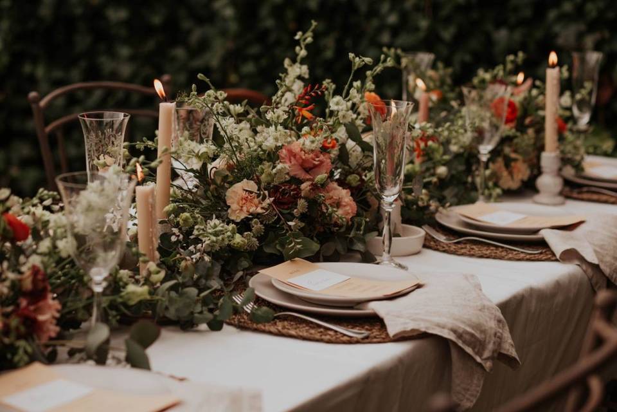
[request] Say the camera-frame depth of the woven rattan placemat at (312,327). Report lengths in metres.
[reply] It's 1.608 metres away.
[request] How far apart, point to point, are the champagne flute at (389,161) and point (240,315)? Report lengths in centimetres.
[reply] I'd say 34.0 centimetres.
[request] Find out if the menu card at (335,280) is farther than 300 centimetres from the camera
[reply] no
